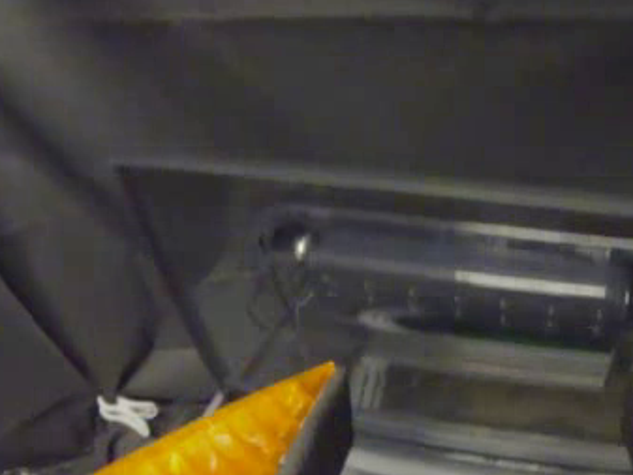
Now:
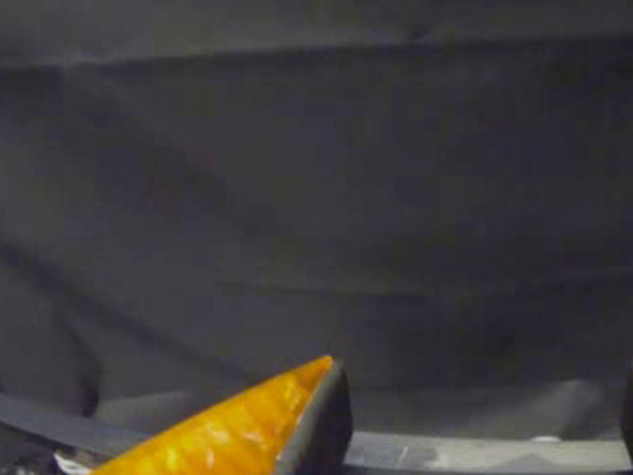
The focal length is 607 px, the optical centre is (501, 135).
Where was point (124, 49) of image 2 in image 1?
[230, 9]
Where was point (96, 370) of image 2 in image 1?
[155, 315]
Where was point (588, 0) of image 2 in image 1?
out of view
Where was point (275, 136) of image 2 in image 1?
[354, 92]
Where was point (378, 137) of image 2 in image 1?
[443, 99]
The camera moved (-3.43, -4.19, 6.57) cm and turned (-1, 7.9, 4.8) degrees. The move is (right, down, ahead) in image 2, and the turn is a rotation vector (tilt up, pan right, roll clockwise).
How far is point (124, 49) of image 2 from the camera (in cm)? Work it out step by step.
Match in image 1: (230, 9)
Lens distortion: too large to triangulate
Estimated depth ≈ 41.0 cm
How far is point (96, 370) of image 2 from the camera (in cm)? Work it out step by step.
Match in image 1: (155, 315)
Lens distortion: too large to triangulate
Estimated depth ≈ 72.3 cm
